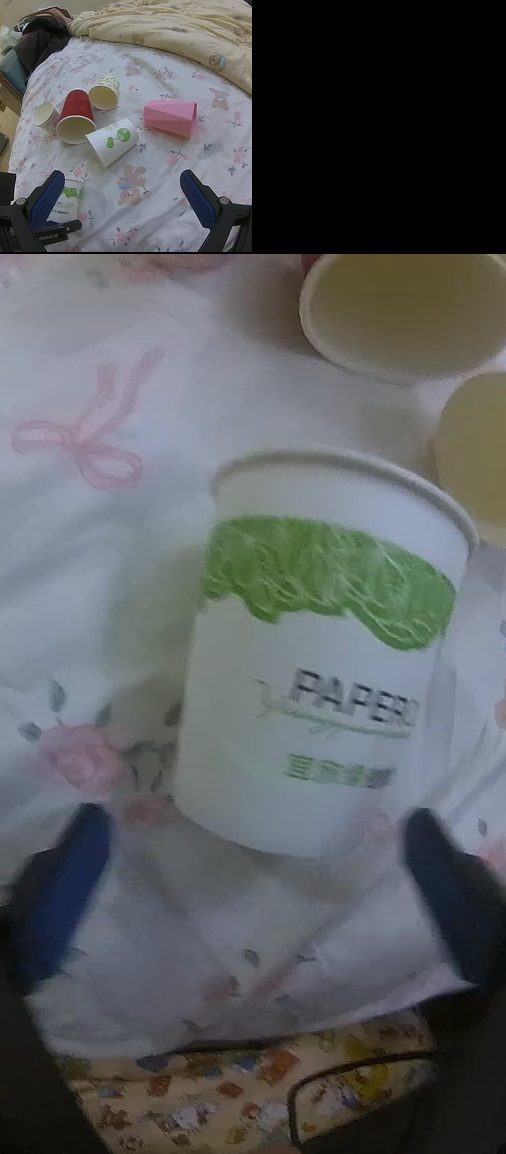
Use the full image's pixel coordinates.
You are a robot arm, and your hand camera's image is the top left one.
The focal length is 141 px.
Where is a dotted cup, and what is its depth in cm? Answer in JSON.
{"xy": [104, 93], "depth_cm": 30.6}
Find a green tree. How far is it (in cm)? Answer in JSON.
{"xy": [113, 141], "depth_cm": 23.2}
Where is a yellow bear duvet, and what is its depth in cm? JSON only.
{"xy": [219, 29], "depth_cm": 30.9}
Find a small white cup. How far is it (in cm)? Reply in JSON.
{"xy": [45, 116], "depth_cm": 30.1}
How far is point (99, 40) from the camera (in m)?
0.579
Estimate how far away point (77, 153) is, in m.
0.307
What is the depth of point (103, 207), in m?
0.226
